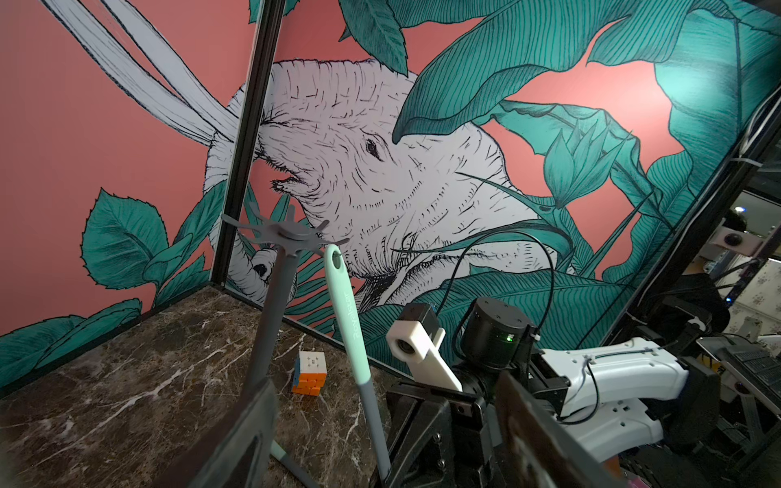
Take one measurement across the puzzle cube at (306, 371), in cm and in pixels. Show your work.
Physical size ≈ 6.3 cm
Edge pixels: (294, 370), (325, 375)
Apparent size = √((325 - 294)² + (375 - 370)²) = 31 px
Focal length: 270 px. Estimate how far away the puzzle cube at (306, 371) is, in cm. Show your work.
Distance = focal length · physical size / apparent size = 270 · 6.3 / 31 = 54.9 cm
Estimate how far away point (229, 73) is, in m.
0.613
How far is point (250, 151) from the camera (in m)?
0.725
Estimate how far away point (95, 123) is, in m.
0.418
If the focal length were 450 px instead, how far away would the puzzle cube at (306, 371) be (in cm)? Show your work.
Distance = focal length · physical size / apparent size = 450 · 6.3 / 31 = 91.5 cm
